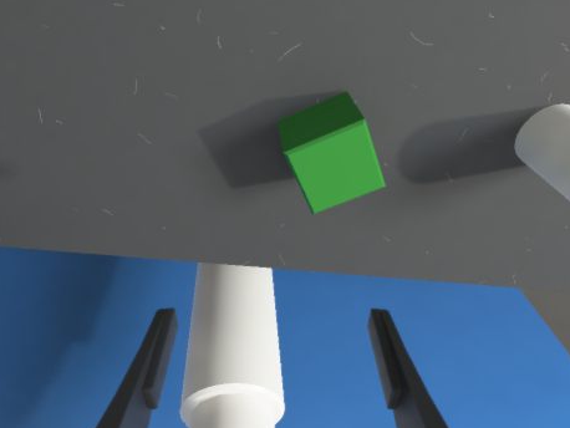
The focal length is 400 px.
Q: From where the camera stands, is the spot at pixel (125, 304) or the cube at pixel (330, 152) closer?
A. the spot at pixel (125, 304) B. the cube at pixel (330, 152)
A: B
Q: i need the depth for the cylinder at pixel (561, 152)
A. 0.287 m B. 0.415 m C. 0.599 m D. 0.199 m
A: D
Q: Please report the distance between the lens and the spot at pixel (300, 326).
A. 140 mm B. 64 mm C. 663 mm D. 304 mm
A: C
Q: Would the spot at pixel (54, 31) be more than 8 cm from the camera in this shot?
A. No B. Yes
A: B
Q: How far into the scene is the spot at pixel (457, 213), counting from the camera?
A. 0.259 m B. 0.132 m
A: A
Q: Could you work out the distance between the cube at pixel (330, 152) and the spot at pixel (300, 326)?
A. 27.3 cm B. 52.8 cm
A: B
